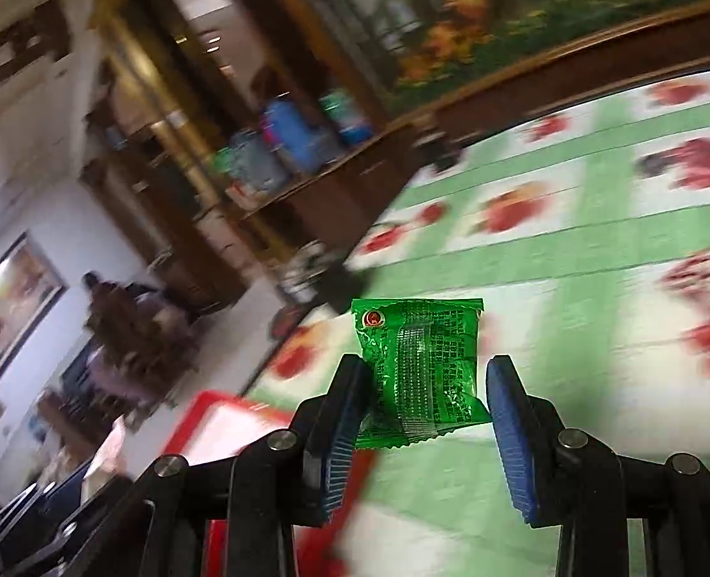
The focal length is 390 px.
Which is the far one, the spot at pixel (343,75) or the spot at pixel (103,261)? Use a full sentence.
Of the spot at pixel (343,75) and the spot at pixel (103,261), the one sitting further away is the spot at pixel (103,261).
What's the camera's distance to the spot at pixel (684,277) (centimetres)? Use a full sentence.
The range from the camera to the spot at pixel (684,277) is 17.8cm.
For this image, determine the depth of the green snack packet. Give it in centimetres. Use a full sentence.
The green snack packet lies at roughly 12.3cm from the camera.
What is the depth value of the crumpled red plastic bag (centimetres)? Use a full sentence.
I don't see any crumpled red plastic bag in this image.
